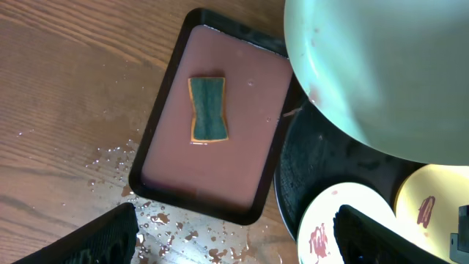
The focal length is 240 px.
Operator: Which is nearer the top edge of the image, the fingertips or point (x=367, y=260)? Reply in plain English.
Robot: The fingertips are nearer the top of the image than point (x=367, y=260).
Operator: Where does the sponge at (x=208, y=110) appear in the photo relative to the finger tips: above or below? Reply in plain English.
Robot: In the photo, the sponge at (x=208, y=110) is above the finger tips.
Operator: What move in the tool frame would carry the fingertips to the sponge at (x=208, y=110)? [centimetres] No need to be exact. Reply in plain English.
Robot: The gripper should go 4 centimeters left, 5 centimeters down and 26 centimeters forward.
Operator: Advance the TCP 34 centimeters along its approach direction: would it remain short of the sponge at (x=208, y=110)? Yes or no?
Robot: no
